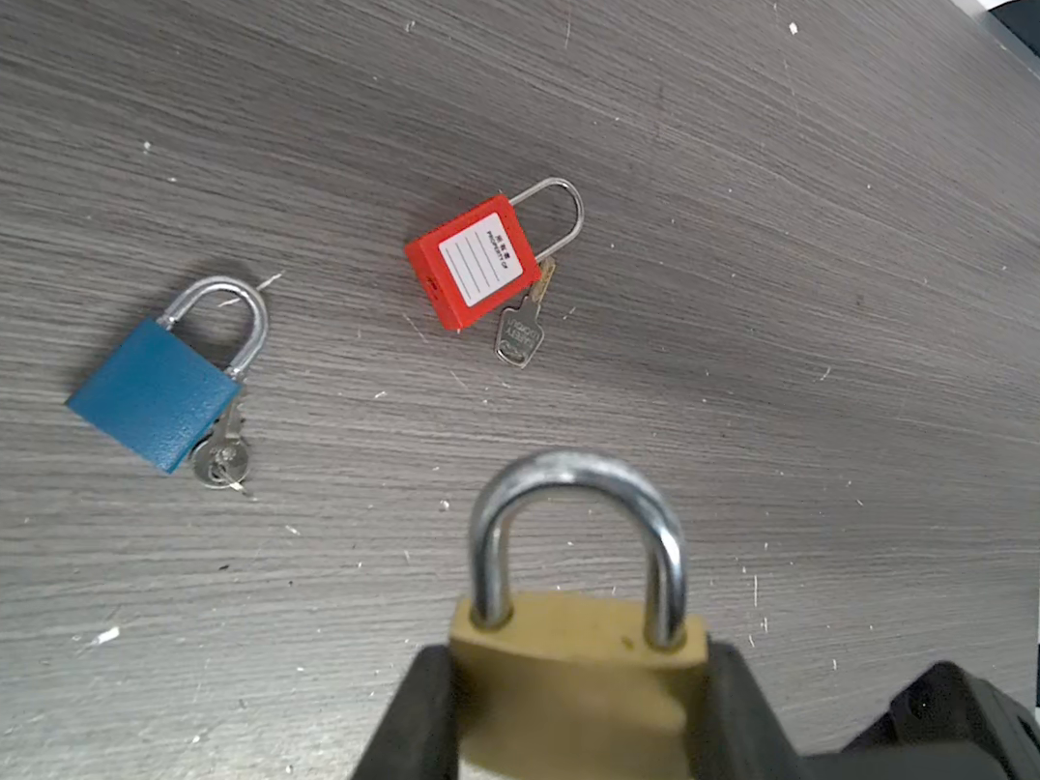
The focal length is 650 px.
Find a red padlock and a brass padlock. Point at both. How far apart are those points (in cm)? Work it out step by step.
Red padlock: at (474, 260), depth: about 27.2 cm
Brass padlock: at (583, 671), depth: about 8.5 cm
Offset in the image plane: about 7.8 cm
Depth offset = 27.2 - 8.5 = 18.7 cm
Distance = sqrt(offset in the image plane^2 + depth offset^2) = sqrt(7.8^2 + 18.7^2) = 20.3 cm
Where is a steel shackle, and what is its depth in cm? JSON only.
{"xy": [558, 470], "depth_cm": 8.6}
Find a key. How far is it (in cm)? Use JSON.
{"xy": [519, 329], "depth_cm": 30.4}
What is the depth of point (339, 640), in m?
0.256
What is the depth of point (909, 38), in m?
0.504
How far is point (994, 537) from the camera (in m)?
0.545
